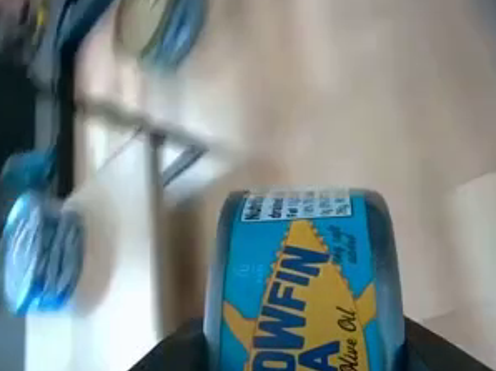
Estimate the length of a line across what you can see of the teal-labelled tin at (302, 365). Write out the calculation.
Actual size ≈ 3.0 cm
Endpoints: (212, 366), (397, 364)
Apparent size = √((397 − 212)² + (366 − 364)²) = 185 px
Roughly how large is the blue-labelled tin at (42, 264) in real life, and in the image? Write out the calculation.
Actual size ≈ 8.5 cm
Endpoints: (42, 197), (42, 311)
Apparent size = 311 − 197 = 114 px
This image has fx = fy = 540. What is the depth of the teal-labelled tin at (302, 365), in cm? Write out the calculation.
Distance = focal length × actual size / apparent size = 540 × 3.0 / 185 = 8.8 cm
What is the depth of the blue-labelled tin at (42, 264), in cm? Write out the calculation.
Distance = focal length × actual size / apparent size = 540 × 8.5 / 114 = 40.3 cm
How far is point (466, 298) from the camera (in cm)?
22.1
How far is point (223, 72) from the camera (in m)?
0.385
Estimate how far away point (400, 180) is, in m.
0.255
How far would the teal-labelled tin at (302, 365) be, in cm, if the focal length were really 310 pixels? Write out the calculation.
Distance = focal length × actual size / apparent size = 310 × 3.0 / 185 = 5.0 cm
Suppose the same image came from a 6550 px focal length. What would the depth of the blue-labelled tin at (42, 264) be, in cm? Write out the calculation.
Distance = focal length × actual size / apparent size = 6550 × 8.5 / 114 = 488.4 cm
